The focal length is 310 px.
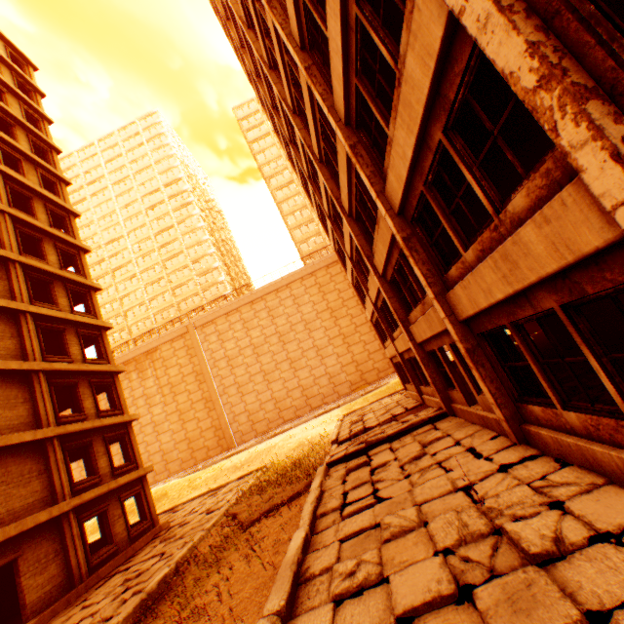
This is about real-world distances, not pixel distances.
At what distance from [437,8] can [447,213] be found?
3001 millimetres

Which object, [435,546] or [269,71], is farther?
[269,71]

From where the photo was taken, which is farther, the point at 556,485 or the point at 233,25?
the point at 233,25

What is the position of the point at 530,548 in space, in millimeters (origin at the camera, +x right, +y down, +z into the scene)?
(2490, 2689, 3549)

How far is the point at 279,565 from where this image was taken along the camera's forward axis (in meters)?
6.86

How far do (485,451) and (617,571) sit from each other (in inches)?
160

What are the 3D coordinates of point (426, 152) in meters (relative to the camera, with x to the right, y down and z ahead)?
(1.99, -2.77, 5.41)

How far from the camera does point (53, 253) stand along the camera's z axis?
18.8 m

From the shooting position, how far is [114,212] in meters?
62.9

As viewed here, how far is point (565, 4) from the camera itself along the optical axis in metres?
2.51

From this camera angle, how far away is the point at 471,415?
9367 millimetres

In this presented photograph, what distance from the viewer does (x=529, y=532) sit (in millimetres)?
3824

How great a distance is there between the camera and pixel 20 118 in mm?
20938

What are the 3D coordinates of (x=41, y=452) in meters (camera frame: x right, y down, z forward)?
(-11.40, 5.93, 13.14)

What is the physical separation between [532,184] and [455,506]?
5.06 metres

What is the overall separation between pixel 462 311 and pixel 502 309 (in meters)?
1.28

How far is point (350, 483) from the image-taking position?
876 cm

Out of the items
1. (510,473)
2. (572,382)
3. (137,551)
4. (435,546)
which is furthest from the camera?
(137,551)

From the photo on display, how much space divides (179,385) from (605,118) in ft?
158

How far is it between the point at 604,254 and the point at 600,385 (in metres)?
5.12

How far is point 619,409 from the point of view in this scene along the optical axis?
3963 millimetres

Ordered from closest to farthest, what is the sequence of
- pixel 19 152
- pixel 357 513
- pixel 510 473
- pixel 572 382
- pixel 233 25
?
pixel 510 473, pixel 357 513, pixel 572 382, pixel 19 152, pixel 233 25

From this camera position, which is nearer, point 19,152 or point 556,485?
point 556,485
